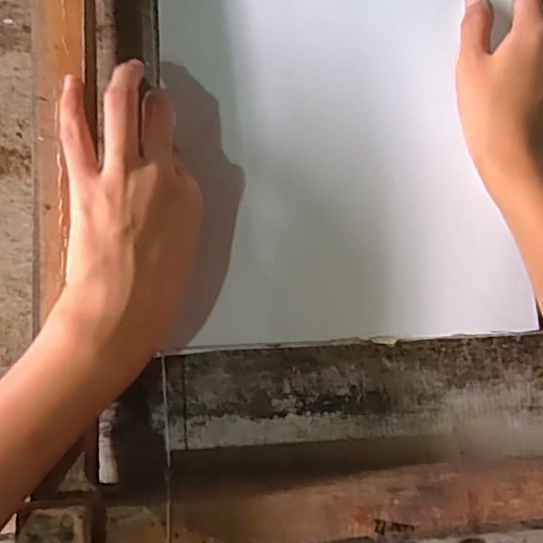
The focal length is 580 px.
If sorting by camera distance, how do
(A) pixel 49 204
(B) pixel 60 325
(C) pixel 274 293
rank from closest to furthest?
(B) pixel 60 325 < (A) pixel 49 204 < (C) pixel 274 293

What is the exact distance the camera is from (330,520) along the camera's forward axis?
301mm

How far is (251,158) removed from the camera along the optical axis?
345 millimetres

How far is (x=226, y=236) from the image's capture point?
13.59 inches

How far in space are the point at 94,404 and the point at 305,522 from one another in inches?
4.85

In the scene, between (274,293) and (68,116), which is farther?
(274,293)

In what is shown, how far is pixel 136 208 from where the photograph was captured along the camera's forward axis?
0.897ft

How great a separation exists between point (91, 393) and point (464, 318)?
8.59 inches

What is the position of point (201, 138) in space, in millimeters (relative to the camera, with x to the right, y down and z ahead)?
(-43, -81, 347)

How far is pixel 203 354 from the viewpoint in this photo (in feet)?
1.132

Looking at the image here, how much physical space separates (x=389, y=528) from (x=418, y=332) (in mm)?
108

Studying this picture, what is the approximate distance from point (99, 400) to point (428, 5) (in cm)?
30.1

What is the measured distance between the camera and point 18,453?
0.789 ft

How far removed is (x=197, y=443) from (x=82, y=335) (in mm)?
121

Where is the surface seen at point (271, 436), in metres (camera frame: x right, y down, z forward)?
(0.000, 0.098, 0.350)

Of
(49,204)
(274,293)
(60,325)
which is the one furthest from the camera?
(274,293)

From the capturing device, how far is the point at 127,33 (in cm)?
35.2

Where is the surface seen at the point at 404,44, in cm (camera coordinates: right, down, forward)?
(8.3, -14.1, 35.2)

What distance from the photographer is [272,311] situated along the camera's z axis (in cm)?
34.3

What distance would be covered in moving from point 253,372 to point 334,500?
0.284ft

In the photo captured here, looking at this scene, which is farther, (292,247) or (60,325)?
(292,247)

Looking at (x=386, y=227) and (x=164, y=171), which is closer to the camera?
(x=164, y=171)

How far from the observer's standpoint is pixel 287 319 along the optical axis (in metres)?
0.344
